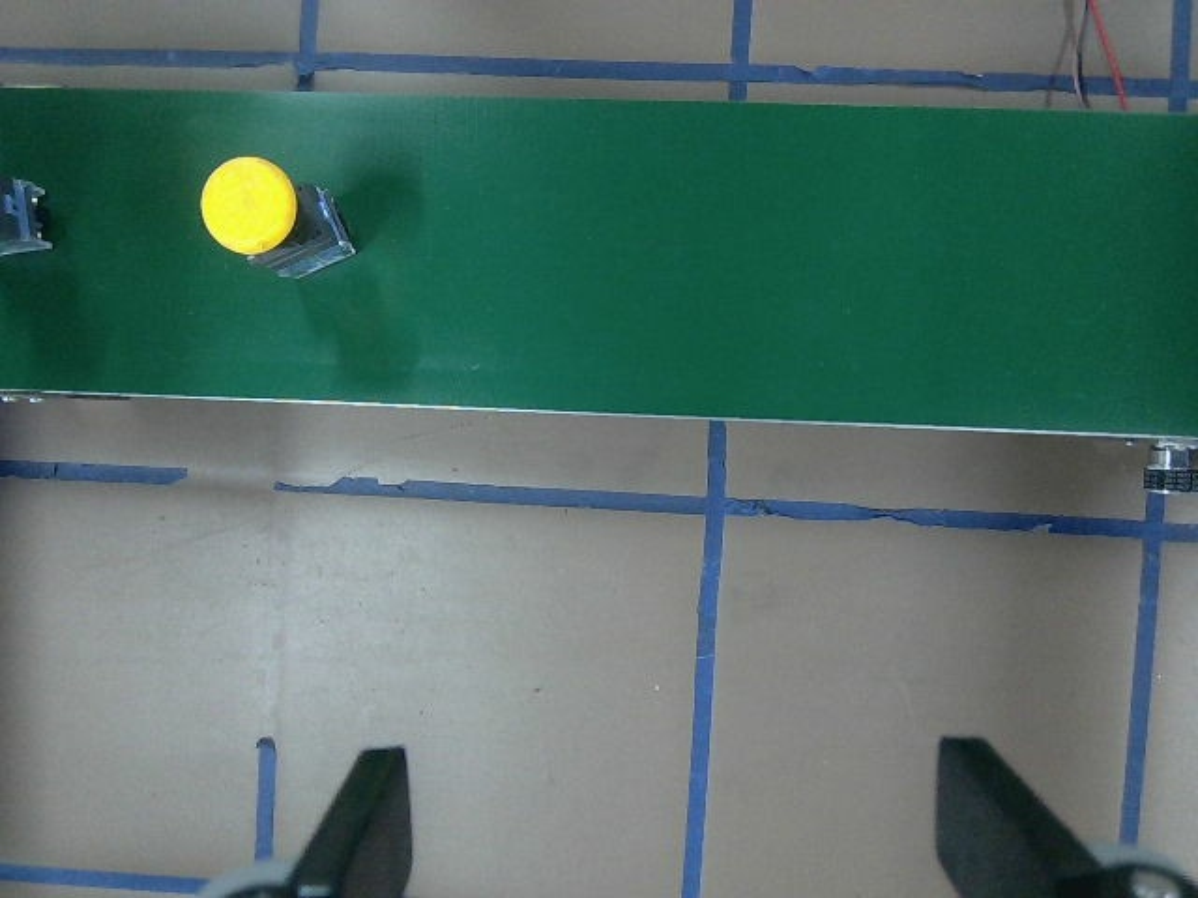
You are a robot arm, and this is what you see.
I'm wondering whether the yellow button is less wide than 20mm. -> No
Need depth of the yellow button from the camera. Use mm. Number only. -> 353
